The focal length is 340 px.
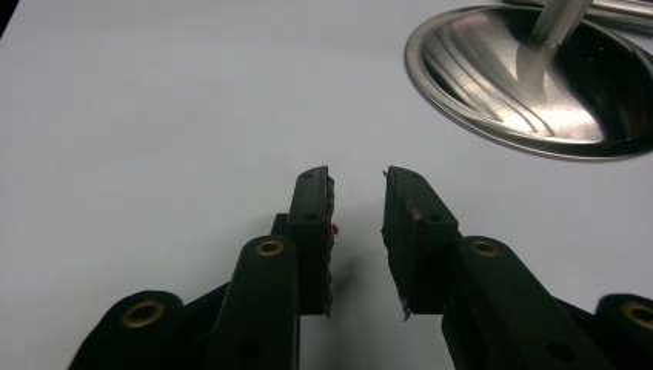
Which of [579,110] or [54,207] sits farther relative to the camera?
[579,110]

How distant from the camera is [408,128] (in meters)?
0.165

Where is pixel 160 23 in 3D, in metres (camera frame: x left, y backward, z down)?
(0.116, -0.232, -0.113)

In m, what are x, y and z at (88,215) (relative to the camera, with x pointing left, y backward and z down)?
(0.097, -0.136, 0.012)

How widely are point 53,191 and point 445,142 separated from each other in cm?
17.7

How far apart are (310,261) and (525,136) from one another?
133 millimetres

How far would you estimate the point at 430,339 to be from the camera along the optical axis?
0.106 meters

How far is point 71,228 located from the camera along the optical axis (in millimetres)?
132

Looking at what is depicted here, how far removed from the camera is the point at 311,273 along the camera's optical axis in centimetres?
7.4

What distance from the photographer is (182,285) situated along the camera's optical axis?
4.61 inches

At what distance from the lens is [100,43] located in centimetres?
21.7

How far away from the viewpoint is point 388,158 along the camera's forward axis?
15.3 centimetres

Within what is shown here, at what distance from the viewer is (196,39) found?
21.9cm

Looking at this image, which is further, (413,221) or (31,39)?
(31,39)

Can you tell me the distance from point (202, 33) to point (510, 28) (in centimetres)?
19.9

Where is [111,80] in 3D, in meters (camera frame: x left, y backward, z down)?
(0.124, -0.191, -0.060)

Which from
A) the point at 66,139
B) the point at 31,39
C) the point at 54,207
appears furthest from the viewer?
the point at 31,39

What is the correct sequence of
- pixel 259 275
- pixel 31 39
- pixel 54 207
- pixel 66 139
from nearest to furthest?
pixel 259 275 → pixel 54 207 → pixel 66 139 → pixel 31 39

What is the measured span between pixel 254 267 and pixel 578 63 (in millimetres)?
210

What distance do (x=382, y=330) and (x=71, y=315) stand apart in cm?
10.4

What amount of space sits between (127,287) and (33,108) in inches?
5.12

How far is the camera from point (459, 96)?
0.567 feet

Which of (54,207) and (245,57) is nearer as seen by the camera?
(54,207)
